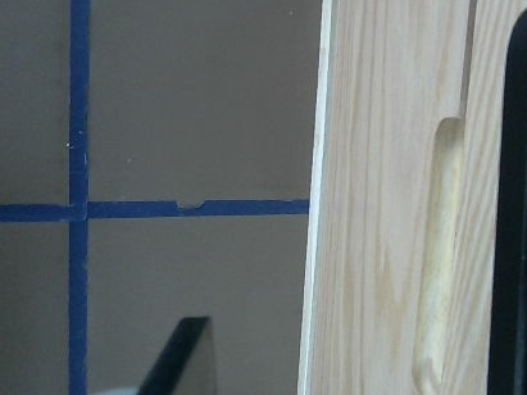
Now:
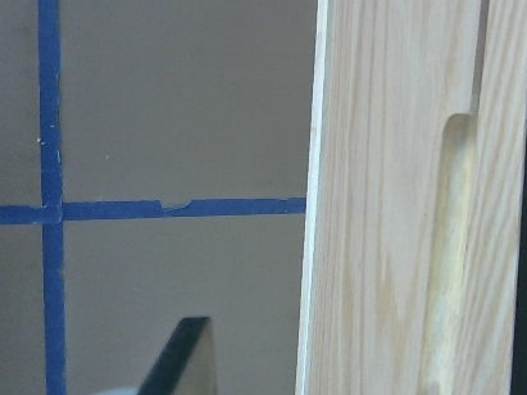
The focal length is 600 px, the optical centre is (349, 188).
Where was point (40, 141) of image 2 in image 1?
[69, 146]
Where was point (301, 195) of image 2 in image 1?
[305, 196]
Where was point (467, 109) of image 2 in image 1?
[456, 114]
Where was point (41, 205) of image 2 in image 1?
[68, 204]
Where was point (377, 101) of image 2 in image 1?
[376, 110]
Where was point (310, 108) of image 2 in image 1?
[314, 117]
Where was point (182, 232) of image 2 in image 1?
[196, 230]
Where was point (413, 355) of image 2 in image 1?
[409, 334]
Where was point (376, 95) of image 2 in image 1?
[375, 104]
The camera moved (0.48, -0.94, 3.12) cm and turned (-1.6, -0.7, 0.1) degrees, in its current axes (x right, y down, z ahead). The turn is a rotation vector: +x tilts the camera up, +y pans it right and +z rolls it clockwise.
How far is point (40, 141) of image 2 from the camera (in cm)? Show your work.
Match in image 1: (69, 146)
Lens distortion: small
With the camera's turn undone = (69, 146) rotated by (1.6, 0.7, -0.1) degrees = (77, 130)
Parallax in x = 77 − 40 = 37 px
Pixels from centre = 77 − 349 = -272 px
Depth = (focal length × move right − pixels from centre × move ahead) ÷ parallax = (600 × 0.48 − (-272) × 3.12) ÷ 37 = (288 − (-848.64)) ÷ 37 = 1136.64 ÷ 37 = 30.7 cm
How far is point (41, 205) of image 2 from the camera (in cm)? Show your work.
Match in image 1: (68, 204)
Lens distortion: small
With the camera's turn undone = (68, 204) rotated by (1.6, 0.7, -0.1) degrees = (77, 188)
Parallax in x = 77 − 41 = 36 px
Pixels from centre = 77 − 349 = -272 px
Depth = (focal length × move right − pixels from centre × move ahead) ÷ parallax = (600 × 0.48 − (-272) × 3.12) ÷ 36 = (288 − (-848.64)) ÷ 36 = 1136.64 ÷ 36 = 31.6 cm
